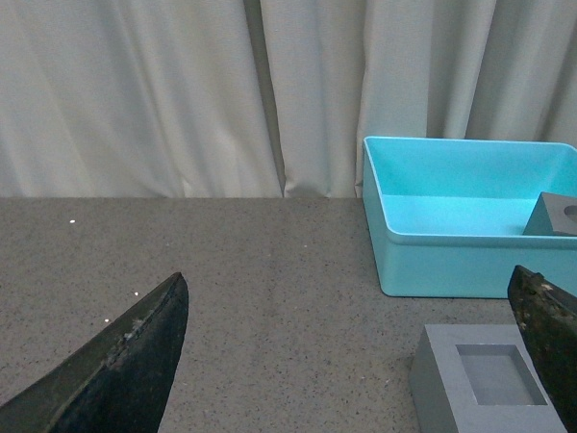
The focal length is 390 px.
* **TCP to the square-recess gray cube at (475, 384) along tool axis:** 10.6 centimeters.
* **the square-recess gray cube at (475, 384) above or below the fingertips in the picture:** Below.
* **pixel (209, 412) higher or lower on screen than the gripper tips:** Lower.
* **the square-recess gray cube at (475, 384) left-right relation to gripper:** Right.
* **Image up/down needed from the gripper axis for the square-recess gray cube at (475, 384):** Down.
